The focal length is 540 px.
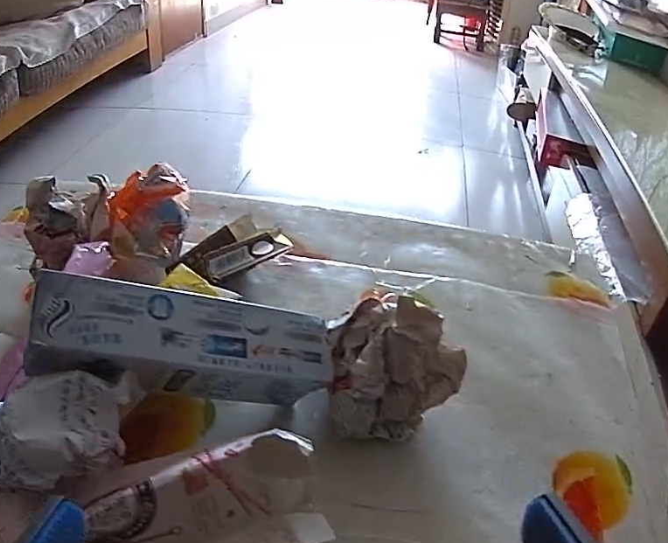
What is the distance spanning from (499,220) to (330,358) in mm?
1186

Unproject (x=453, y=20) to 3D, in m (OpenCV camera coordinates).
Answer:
(0.734, -1.554, 2.997)

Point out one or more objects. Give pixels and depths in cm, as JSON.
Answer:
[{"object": "long toothpaste box", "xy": [169, 342], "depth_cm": 22.6}, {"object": "flattened pink-and-white pouch", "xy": [169, 541], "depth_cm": 19.5}, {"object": "table", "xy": [484, 429], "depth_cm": 29.0}, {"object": "crumpled paper ball", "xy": [387, 367], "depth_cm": 25.4}]

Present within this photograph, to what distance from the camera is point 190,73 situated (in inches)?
84.77

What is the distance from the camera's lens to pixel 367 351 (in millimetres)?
258

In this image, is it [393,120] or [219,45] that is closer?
[393,120]

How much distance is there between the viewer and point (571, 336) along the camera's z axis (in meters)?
0.358

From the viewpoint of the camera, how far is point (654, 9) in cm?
132.6

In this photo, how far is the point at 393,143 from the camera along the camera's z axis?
167.5 cm

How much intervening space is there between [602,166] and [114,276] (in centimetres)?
90.8

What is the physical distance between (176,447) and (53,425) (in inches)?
3.64

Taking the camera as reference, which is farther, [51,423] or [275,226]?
[275,226]

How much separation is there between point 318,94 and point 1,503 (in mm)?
1963

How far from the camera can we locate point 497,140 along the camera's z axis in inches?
70.70

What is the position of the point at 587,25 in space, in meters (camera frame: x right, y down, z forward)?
(0.848, -0.852, 1.538)

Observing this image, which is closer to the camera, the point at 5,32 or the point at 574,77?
the point at 574,77

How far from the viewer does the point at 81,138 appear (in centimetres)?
160.2

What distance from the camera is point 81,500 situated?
185 mm
